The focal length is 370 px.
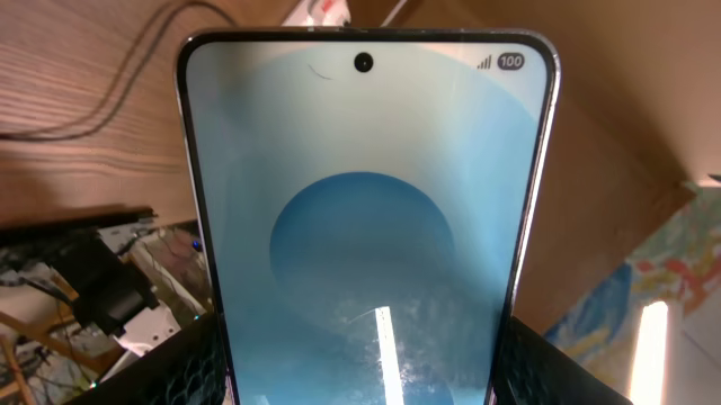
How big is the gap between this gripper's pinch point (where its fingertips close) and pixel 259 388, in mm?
30

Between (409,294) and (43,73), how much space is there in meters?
0.39

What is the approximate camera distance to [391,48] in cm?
6.7

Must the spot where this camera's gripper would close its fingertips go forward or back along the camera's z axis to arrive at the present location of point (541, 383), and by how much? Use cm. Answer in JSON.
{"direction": "back", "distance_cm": 2.7}

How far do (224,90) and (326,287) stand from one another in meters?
0.05

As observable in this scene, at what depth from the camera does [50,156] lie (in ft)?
1.26

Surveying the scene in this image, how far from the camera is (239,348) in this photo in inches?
3.58

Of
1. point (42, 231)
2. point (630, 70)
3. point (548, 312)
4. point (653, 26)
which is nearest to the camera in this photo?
point (42, 231)

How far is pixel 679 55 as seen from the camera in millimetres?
537

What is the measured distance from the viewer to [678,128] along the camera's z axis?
670 mm

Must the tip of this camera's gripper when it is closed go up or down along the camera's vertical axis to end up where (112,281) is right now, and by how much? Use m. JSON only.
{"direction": "down", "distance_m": 0.068}

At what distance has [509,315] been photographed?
0.09 m

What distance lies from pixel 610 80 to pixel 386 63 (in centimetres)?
82.8

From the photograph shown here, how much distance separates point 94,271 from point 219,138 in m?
0.53

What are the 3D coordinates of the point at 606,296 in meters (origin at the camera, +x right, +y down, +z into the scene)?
(1.664, 0.632, 2.452)

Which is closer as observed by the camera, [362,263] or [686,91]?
[362,263]

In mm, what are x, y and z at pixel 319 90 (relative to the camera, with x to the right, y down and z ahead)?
(-8, -22, 70)

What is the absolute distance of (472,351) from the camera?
0.298ft

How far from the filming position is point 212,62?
2.67 inches

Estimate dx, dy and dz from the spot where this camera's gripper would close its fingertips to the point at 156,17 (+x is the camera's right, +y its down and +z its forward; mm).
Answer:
(-203, -219, 265)

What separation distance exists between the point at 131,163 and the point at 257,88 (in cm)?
52.3

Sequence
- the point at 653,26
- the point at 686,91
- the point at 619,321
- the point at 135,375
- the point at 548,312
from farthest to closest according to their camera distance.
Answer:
the point at 619,321 → the point at 548,312 → the point at 686,91 → the point at 653,26 → the point at 135,375

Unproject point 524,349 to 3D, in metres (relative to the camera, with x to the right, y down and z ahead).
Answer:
(0.034, 0.030, 0.076)

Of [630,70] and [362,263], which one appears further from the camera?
[630,70]

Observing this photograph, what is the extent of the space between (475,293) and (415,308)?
1.5 centimetres

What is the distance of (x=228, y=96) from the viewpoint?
0.07m

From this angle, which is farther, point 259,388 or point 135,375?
point 259,388
